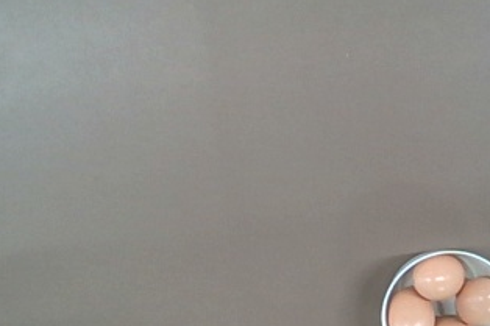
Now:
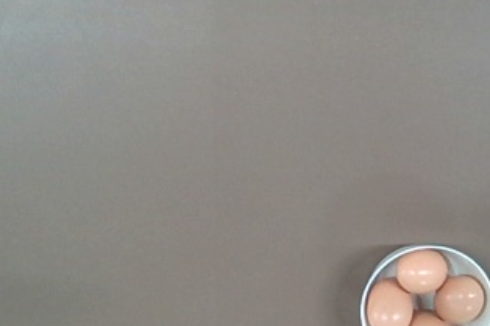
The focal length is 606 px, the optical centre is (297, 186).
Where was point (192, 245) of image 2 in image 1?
[210, 276]
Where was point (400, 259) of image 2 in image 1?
[416, 267]
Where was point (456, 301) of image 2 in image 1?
[477, 304]
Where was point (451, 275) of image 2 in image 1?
[469, 278]
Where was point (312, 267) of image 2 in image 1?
[330, 285]
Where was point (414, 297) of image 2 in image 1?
[434, 304]
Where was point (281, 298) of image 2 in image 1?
[303, 319]
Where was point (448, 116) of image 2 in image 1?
[447, 120]
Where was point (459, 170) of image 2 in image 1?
[465, 173]
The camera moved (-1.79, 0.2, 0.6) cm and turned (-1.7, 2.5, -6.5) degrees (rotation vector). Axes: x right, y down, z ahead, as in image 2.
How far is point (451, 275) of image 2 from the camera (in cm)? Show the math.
Match in image 1: (469, 278)
Lens distortion: small
With the camera's turn undone = (469, 278) rotated by (1.7, -2.5, 6.5) degrees = (430, 276)
Parallax in x = 430 − 451 = -21 px
Pixels from centre = 430 − 297 = 133 px
Depth = (focal length × move right − pixels from centre × move ahead) ÷ parallax = (606 × (-1.79) − 133 × 0.6) ÷ (-21) = (-1084.74 − 79.8) ÷ (-21) = -1164.54 ÷ (-21) = 55.5 cm
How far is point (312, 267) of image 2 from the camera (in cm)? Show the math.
Match in image 1: (330, 285)
Lens distortion: small
With the camera's turn undone = (330, 285) rotated by (1.7, -2.5, 6.5) degrees = (293, 268)
Parallax in x = 293 − 312 = -19 px
Pixels from centre = 293 − 297 = -4 px
Depth = (focal length × move right − pixels from centre × move ahead) ÷ parallax = (606 × (-1.79) − (-4) × 0.6) ÷ (-19) = (-1084.74 − (-2.4)) ÷ (-19) = -1082.34 ÷ (-19) = 57.0 cm
